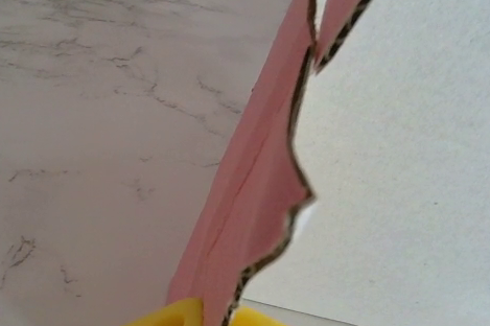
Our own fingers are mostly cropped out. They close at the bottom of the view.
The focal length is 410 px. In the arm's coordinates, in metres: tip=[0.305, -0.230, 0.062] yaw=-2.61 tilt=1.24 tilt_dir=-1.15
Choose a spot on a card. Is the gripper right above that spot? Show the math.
Card: at (260, 184)
Spot straight below the gripper: (205, 325)
Offset right in the picture ≈ -0.005 m, ignoring height (the point only appears right of the landing spot because of the viewpoint)
Offset up in the picture ≈ 0.004 m
Picture right, in the arm's axes = (cos(yaw), sin(yaw)) = (cos(-2.61), sin(-2.61)) = (-0.862, -0.507)
Picture up, in the arm's axes = (-sin(yaw), cos(yaw)) = (0.507, -0.862)
Move = offset right * picture right + offset up * picture up = -0.005 * (-0.862, -0.507) + 0.004 * (0.507, -0.862) = (0.006, -0.001) m
New position = tip + move = (0.305, -0.230) + (0.006, -0.001) = (0.311, -0.231) m
Distance to move = sqrt(0.006^2 + (-0.001)^2) = 0.006 m
Lined up (within 0.02 m)? 0.006 < 0.02, so yes
